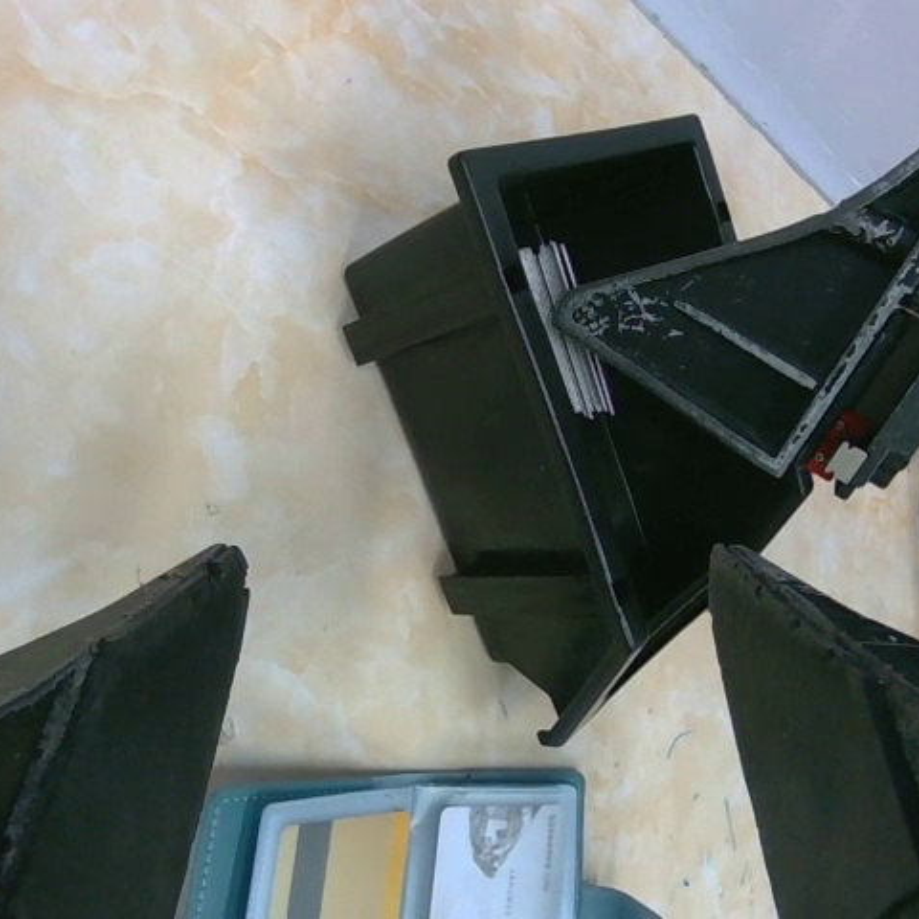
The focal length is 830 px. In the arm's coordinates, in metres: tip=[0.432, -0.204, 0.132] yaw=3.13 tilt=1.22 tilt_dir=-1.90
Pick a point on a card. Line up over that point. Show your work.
Card: at (498, 870)
Going straight down, the gripper lands at: (217, 600)
Offset right in the picture ≈ 0.099 m
Offset up in the picture ≈ -0.084 m
Picture right, in the arm's axes = (cos(yaw), sin(yaw)) = (cos(3.13), sin(3.13)) = (-1.000, 0.012)
Picture up, in the arm's axes = (-sin(yaw), cos(yaw)) = (-0.012, -1.000)
Move = offset right · picture right + offset up · picture up = 0.099 · (-1.000, 0.012) + (-0.084) · (-0.012, -1.000) = (-0.098, 0.085) m
New position = tip + move = (0.432, -0.204) + (-0.098, 0.085) = (0.334, -0.119) m
Length of the move = √((-0.098)² + 0.085²) = 0.130 m
Lined up before moving (within 0.02 m)? 0.130 ≥ 0.02, so no
